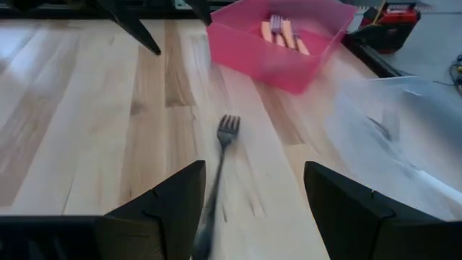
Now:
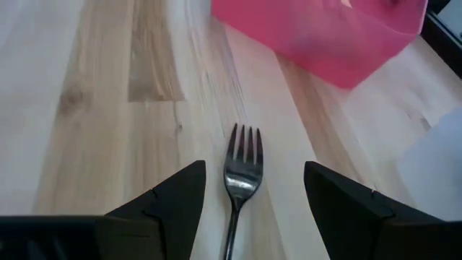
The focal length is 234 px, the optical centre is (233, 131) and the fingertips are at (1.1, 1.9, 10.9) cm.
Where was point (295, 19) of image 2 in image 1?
[258, 57]
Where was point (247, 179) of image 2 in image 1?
[229, 133]
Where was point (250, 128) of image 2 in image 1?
[234, 116]
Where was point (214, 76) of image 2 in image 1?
[213, 92]
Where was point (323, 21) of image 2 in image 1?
[272, 55]
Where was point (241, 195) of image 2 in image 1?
[226, 141]
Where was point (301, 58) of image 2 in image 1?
[266, 79]
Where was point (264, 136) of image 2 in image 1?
[243, 120]
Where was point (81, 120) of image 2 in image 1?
[142, 117]
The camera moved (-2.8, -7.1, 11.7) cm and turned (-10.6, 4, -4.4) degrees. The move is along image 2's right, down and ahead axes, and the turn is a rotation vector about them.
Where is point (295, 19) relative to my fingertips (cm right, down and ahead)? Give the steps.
Match in image 1: (258, 57)
Lens distortion: small
Without the rotation = (258, 57) rotated by (10.6, -4, 4.4) degrees = (251, 8)
Parallax in x = 251 − 295 = -44 px
Pixels from centre = 251 − 233 = 18 px
Depth = (focal length × move right − pixels from centre × move ahead) / parallax = (234 × (-2.8) − 18 × 11.7) / (-44) = (-655.2 − 210.6) / (-44) = -865.8 / (-44) = 19.7 cm
Right of the camera = (x − centre x) × depth / focal length = (295 − 233) × 19.7 / 234 = 5.2 cm
Down from the camera = (y − centre y) × depth / focal length = (19 − 131) × 19.7 / 234 = -9.4 cm
From the fingertips = (right, down, depth) − fingertips = (5.2, -9.4, 19.7) − (1.1, 1.9, 10.9) = (4.1, -11.3, 8.8) cm
Is that point where the fingertips would close? no
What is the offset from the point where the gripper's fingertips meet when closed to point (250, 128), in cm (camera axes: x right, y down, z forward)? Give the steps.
Match in image 1: (234, 116)
Lens distortion: small
Without the rotation = (234, 116) rotated by (10.6, -4, 4.4) degrees = (220, 71)
Parallax in y = 71 − 128 = -57 px
Pixels from centre = 71 − 131 = -60 px
Depth = (focal length × move down − pixels from centre × move ahead) / parallax = (234 × (-7.1) − (-60) × 11.7) / (-57) = (-1661.4 − (-702)) / (-57) = -959.4 / (-57) = 16.8 cm
Right of the camera = (x − centre x) × depth / focal length = (250 − 233) × 16.8 / 234 = 1.2 cm
Down from the camera = (y − centre y) × depth / focal length = (128 − 131) × 16.8 / 234 = -0.2 cm
From the fingertips = (right, down, depth) − fingertips = (1.2, -0.2, 16.8) − (1.1, 1.9, 10.9) = (0.1, -2.1, 5.9) cm
Is that point where the fingertips would close? no
